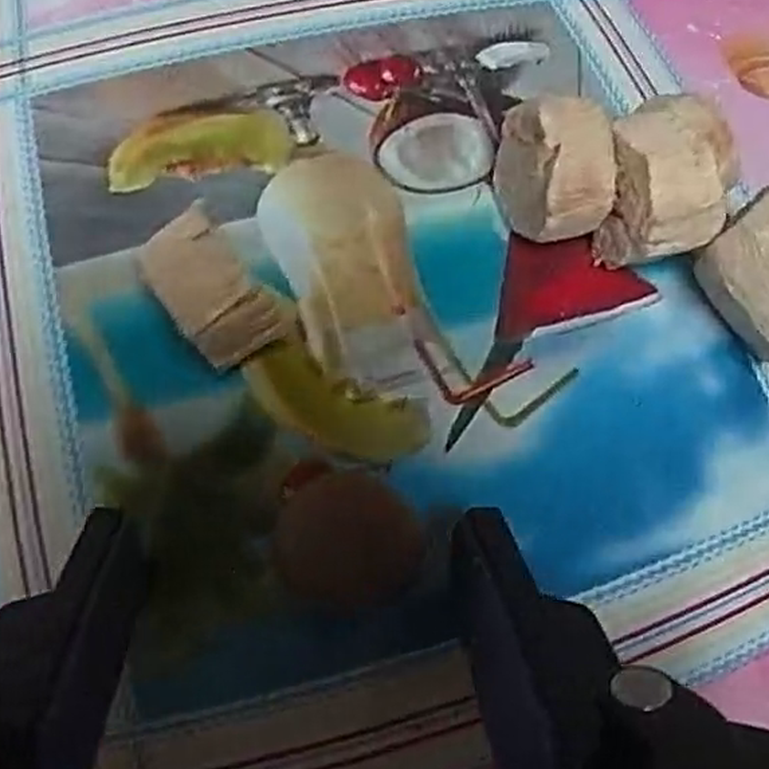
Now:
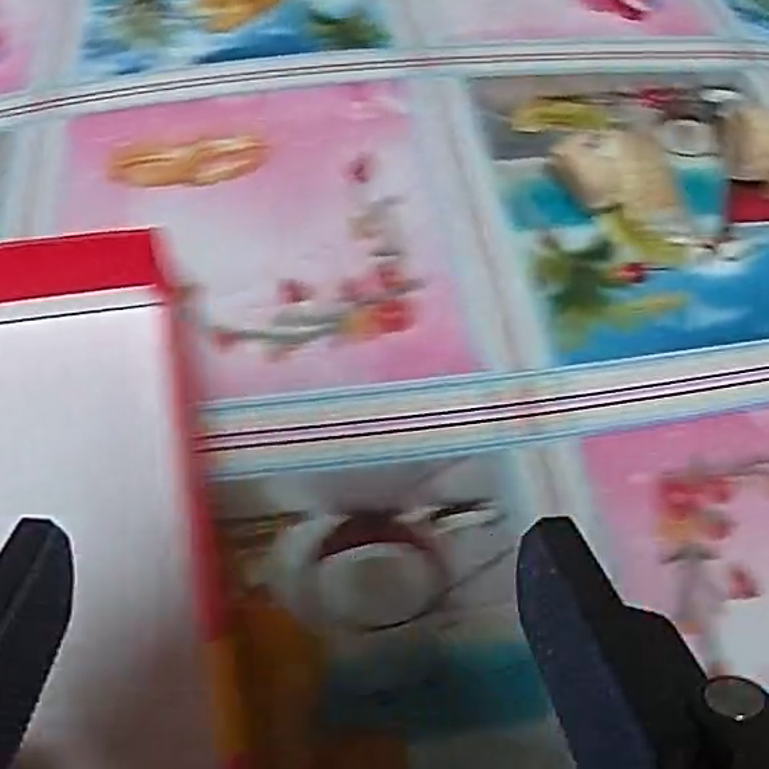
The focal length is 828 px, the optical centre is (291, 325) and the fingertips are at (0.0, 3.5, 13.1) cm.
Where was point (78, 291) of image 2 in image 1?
out of view
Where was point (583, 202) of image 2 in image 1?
[208, 339]
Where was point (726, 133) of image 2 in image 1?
[510, 150]
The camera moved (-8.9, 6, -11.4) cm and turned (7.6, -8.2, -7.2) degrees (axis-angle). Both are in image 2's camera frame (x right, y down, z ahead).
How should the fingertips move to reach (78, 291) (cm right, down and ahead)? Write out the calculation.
Match in image 1: out of view, so can't triangulate
Estimated depth ≈ 22.8 cm
Right of the camera = (x − centre x) × depth / focal length = (78 − 291) × 22.8 / 828 = -5.9 cm
Down from the camera = (y − centre y) × depth / focal length = (291 − 325) × 22.8 / 828 = -0.9 cm
Offset = (right, down, depth) − fingertips = (-5.9, -0.9, 22.8) − (0.0, 3.5, 13.1) = (-5.9, -4.4, 9.7) cm
Is that point where the fingertips would close? no
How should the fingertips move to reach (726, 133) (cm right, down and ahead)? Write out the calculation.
Match in image 1: (510, 150)
Lens distortion: too large to triangulate
Estimated depth ≈ 25.6 cm
Right of the camera ≈ 15.3 cm
Down from the camera ≈ -6.7 cm
Offset = (right, down, depth) − fingertips = (15.3, -6.7, 25.6) − (0.0, 3.5, 13.1) = (15.3, -10.2, 12.5) cm
Is that point where the fingertips would close? no
